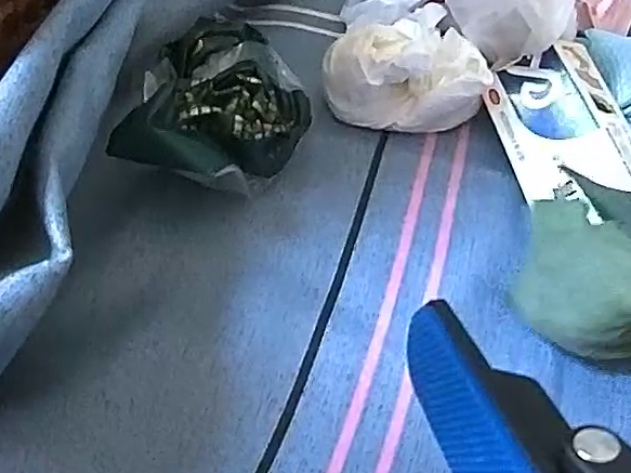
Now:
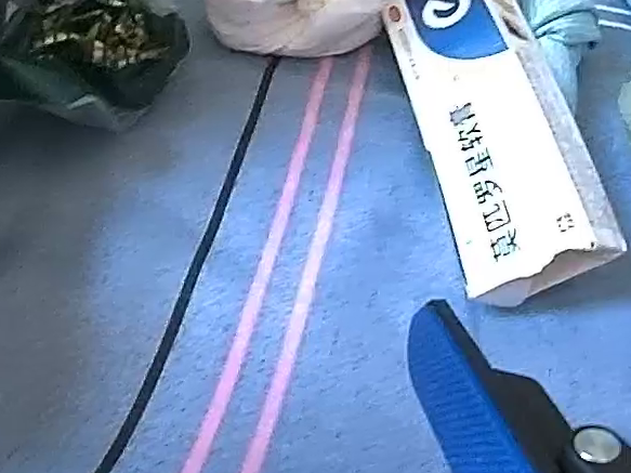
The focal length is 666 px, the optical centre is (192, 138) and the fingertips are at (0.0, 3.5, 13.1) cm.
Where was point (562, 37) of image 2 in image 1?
out of view
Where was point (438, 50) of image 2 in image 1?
[535, 130]
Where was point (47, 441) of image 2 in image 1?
out of view
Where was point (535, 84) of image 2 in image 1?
[624, 157]
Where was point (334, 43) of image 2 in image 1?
[439, 121]
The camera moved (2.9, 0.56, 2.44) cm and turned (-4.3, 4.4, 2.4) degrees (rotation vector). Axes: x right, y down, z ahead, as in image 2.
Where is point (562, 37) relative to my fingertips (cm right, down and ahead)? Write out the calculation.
Match in image 1: out of view, so can't triangulate
Depth by eye ≈ 23.0 cm
Right of the camera ≈ 14.5 cm
Down from the camera ≈ -4.0 cm
From the fingertips = (right, down, depth) - fingertips = (14.5, -4.0, 23.0) - (0.0, 3.5, 13.1) = (14.5, -7.5, 9.9) cm
Would the fingertips close on that exact spot? no
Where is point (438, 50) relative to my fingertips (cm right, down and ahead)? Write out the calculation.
Match in image 1: (535, 130)
Lens distortion: too large to triangulate
Depth by eye ≈ 23.1 cm
Right of the camera ≈ 9.0 cm
Down from the camera ≈ -3.2 cm
From the fingertips = (right, down, depth) - fingertips = (9.0, -3.2, 23.1) - (0.0, 3.5, 13.1) = (9.0, -6.7, 10.0) cm
Would the fingertips close on that exact spot? no
